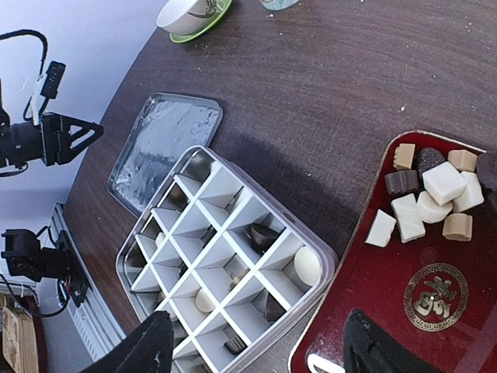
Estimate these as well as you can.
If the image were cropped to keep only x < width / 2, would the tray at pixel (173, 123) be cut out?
no
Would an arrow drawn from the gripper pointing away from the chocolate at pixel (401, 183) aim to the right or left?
left
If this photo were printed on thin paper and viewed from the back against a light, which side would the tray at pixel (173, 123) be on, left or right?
right
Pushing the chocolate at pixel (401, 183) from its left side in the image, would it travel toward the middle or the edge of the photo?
the edge
